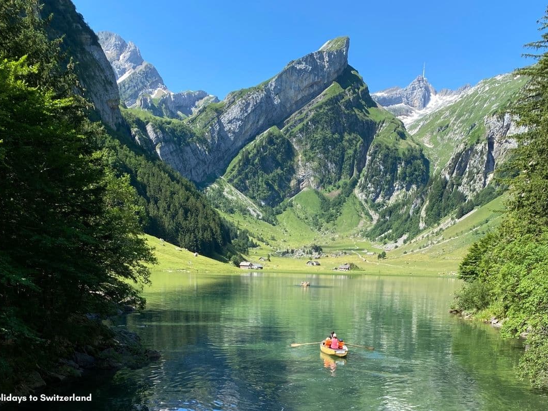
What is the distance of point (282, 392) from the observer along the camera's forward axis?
33.6m

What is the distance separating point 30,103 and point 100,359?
24.0 metres

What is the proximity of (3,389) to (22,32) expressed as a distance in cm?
2865

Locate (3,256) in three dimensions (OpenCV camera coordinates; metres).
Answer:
(-15.36, 2.90, 22.67)

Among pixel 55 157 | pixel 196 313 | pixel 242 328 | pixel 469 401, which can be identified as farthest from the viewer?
pixel 196 313

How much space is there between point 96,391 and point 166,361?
1059 cm

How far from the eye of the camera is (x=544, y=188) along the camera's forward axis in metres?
38.6

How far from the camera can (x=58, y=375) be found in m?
31.6

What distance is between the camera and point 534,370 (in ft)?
99.5

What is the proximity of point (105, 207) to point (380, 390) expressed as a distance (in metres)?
35.5

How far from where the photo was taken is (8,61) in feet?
90.6

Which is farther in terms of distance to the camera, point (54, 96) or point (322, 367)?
point (322, 367)

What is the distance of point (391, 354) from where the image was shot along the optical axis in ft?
159

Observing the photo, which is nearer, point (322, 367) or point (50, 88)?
point (50, 88)

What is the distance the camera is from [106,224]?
3535 cm

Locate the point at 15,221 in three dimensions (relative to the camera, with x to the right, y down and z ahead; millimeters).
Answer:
(-17301, 1047, 26680)

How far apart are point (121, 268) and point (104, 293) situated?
3022mm

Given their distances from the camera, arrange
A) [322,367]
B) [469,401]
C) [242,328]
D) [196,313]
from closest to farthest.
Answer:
[469,401]
[322,367]
[242,328]
[196,313]

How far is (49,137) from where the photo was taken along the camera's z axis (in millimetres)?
26074

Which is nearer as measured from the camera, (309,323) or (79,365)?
(79,365)

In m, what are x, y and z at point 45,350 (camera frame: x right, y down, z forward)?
(-17.87, 11.36, 31.15)

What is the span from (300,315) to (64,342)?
162 ft

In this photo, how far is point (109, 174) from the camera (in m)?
57.5
